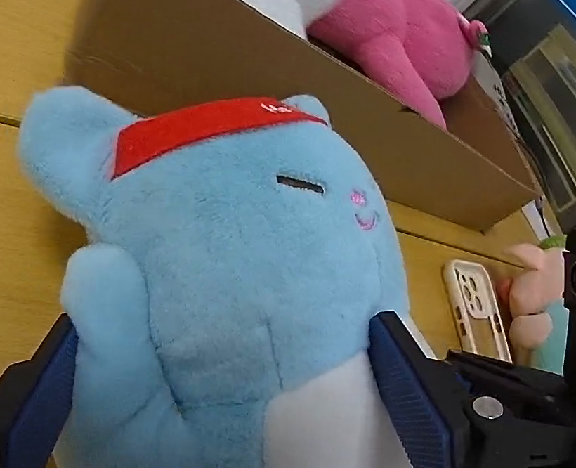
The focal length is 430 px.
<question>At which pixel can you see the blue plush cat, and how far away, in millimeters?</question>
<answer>(232, 317), 98 mm</answer>
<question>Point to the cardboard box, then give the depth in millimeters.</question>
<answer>(232, 50), 173 mm</answer>
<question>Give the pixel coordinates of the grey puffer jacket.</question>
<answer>no grey puffer jacket in view</answer>
